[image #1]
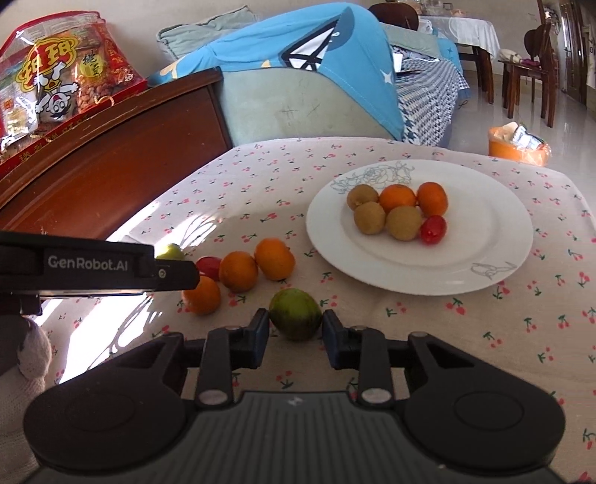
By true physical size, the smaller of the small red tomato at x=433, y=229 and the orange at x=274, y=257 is the small red tomato.
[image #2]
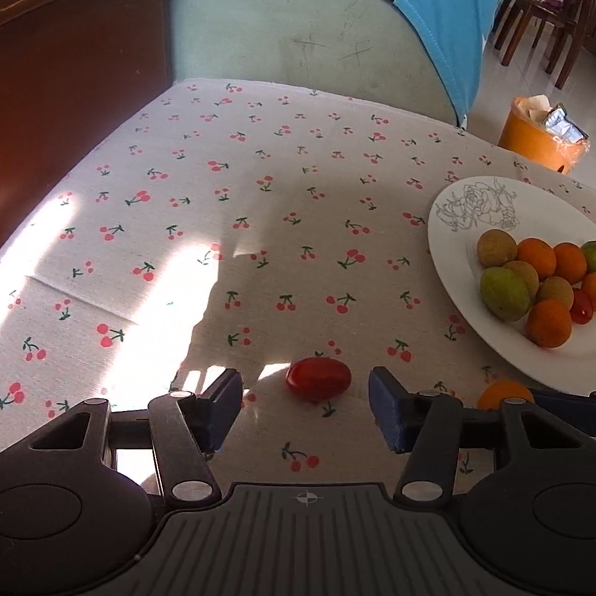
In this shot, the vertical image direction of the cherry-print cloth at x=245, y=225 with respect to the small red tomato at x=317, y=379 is up.
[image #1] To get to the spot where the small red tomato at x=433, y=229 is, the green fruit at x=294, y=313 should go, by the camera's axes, 10.5cm to the right, 4.8cm up and 5.3cm forward.
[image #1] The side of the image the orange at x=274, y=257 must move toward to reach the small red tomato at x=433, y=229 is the right.
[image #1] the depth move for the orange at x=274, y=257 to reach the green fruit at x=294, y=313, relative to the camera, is closer
